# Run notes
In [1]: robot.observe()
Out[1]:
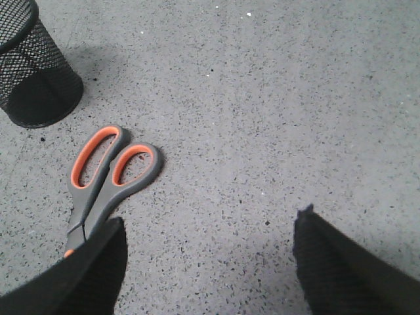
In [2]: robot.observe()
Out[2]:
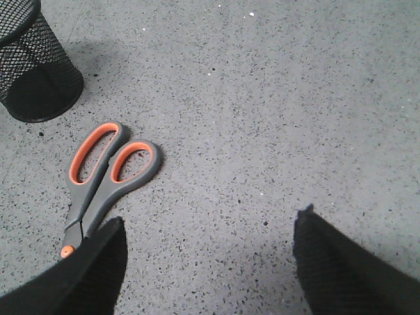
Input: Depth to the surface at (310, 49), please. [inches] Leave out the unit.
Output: 13.4
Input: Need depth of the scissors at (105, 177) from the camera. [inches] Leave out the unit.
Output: 10.7
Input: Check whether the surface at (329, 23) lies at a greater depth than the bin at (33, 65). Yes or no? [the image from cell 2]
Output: yes
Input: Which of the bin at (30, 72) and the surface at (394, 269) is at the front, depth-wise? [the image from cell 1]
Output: surface at (394, 269)
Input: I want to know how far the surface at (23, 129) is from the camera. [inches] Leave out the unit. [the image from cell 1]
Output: 12.9
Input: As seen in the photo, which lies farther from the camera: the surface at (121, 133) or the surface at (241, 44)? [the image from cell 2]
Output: surface at (241, 44)
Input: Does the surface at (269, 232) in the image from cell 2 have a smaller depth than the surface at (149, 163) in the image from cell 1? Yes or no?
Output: yes
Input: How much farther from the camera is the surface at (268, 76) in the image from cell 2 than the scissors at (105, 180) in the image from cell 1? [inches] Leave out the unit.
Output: 2.0
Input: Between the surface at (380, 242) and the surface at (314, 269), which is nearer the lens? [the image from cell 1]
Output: surface at (314, 269)
